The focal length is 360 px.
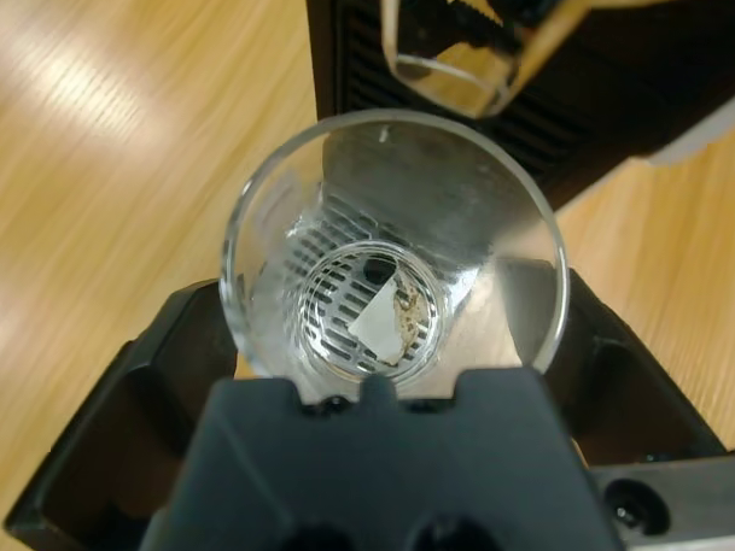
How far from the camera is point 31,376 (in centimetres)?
15.8

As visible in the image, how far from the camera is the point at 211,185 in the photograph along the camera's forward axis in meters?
0.192

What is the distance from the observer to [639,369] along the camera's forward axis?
7.1cm

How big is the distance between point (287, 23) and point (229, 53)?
0.040 m

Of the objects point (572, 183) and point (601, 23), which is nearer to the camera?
point (601, 23)

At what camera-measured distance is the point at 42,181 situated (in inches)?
7.24

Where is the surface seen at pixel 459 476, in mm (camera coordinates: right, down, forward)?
(12, 25, 43)

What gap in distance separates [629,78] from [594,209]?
16.2 cm

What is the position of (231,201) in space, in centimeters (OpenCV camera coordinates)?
(-7.1, -3.8, 19.0)

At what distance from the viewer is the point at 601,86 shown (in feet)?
0.239

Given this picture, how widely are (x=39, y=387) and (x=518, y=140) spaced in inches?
8.52

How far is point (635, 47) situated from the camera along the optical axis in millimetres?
64

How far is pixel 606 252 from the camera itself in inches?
7.97

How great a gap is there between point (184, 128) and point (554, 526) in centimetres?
22.8

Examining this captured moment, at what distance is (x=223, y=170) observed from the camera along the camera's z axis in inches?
7.66

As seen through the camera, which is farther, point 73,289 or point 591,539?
point 73,289
